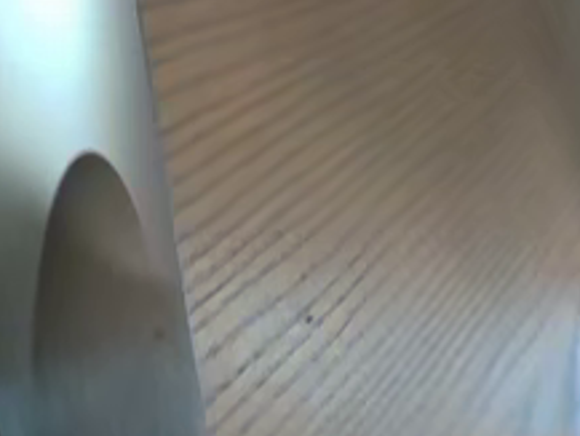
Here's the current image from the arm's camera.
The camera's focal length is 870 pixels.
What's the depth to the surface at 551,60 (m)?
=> 0.314m
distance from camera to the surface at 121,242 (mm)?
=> 105mm
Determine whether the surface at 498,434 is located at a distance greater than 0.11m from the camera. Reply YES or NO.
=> YES
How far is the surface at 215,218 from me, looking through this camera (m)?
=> 0.129m
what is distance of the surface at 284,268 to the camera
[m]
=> 0.148m
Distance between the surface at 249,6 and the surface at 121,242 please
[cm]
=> 5.1cm
